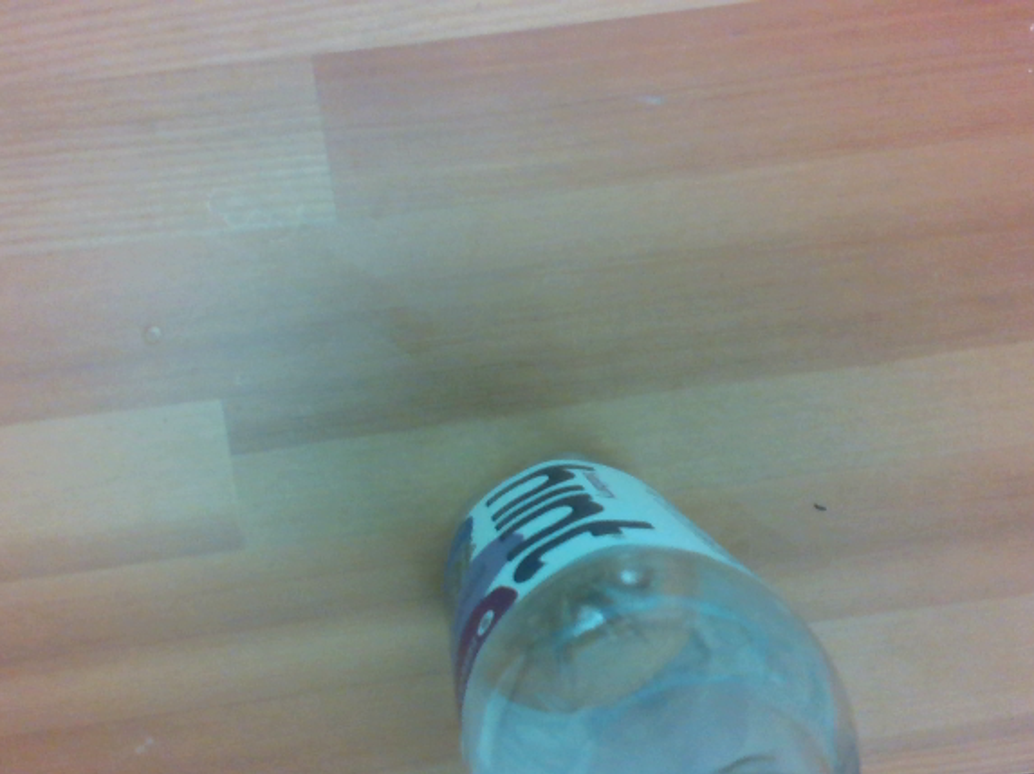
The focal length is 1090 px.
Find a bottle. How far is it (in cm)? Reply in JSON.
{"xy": [655, 717], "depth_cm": 15.3}
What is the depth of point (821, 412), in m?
0.307
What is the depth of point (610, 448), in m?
0.304
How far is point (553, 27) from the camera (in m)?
0.290
